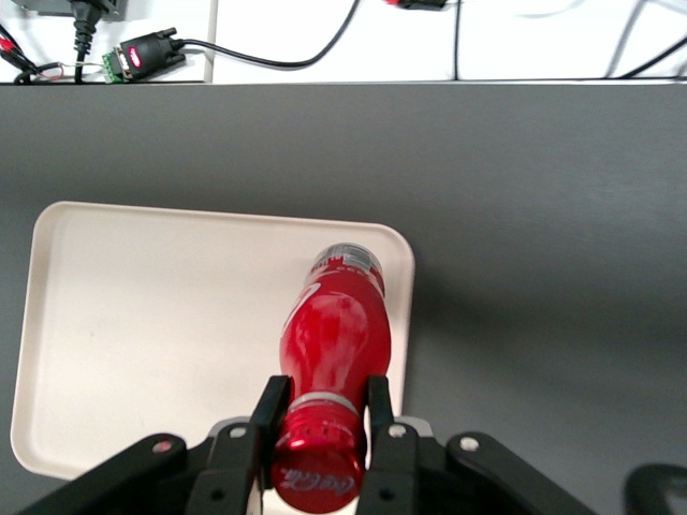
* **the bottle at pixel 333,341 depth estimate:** 6 inches
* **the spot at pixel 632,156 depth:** 12 inches
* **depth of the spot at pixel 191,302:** 15 inches
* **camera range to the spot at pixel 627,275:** 12 inches
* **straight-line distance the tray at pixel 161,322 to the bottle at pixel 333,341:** 11 inches
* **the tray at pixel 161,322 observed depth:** 15 inches
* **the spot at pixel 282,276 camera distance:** 14 inches
